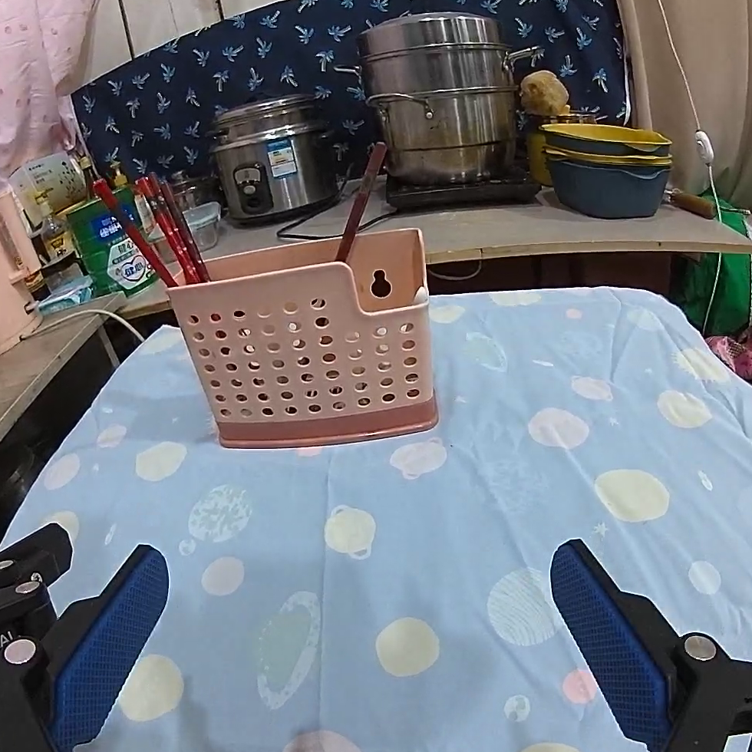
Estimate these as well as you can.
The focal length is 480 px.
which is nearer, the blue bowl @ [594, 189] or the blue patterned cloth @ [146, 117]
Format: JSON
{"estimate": "blue bowl"}
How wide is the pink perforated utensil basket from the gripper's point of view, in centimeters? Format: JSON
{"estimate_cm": 17.9}
